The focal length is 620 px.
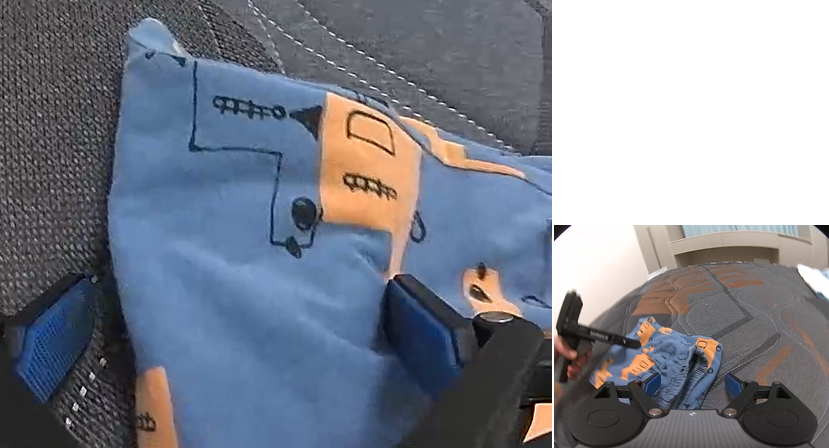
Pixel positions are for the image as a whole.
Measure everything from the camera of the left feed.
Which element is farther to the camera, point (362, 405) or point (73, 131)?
point (73, 131)

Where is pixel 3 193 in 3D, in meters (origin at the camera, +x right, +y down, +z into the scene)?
(-0.081, -0.008, 0.171)

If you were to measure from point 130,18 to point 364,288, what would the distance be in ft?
0.47

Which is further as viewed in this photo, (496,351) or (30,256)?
(30,256)

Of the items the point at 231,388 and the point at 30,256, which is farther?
the point at 30,256

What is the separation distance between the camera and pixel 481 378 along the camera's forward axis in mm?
86

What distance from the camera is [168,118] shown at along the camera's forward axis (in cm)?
15.5

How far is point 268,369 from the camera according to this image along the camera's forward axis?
136mm

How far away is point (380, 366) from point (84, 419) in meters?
0.08

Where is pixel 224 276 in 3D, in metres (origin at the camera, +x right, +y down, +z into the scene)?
(-0.012, 0.012, 0.141)

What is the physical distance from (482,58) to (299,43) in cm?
10.6

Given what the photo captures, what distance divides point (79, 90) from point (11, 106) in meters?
0.03

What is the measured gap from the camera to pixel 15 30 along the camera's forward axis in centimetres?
19.9

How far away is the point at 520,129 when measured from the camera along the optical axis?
0.890 feet

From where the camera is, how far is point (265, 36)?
24.2cm

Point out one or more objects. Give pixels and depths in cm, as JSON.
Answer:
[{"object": "pants", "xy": [274, 233], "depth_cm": 14.9}]

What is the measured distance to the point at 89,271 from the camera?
169 millimetres

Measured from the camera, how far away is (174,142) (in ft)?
0.51
